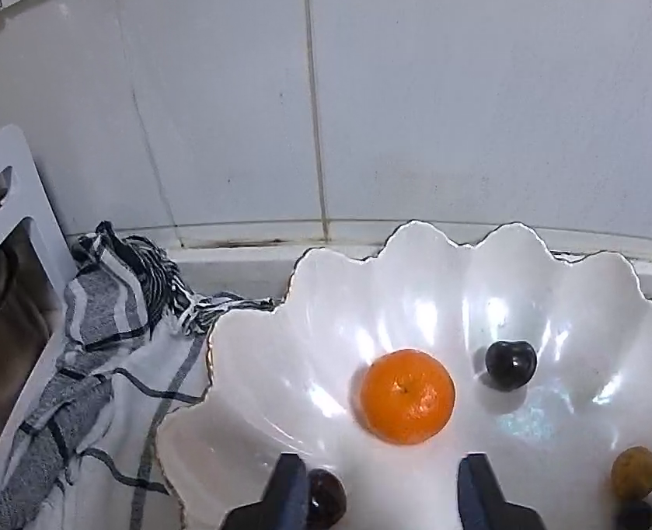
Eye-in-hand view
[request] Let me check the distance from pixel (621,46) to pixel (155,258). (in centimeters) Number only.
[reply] 31.3
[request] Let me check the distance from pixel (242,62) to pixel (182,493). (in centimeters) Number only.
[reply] 21.5
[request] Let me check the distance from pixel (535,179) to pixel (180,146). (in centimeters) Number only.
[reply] 21.5
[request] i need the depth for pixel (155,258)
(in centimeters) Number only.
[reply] 31.2
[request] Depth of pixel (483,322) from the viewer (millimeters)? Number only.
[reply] 265
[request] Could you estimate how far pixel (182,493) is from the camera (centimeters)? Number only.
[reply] 16.0
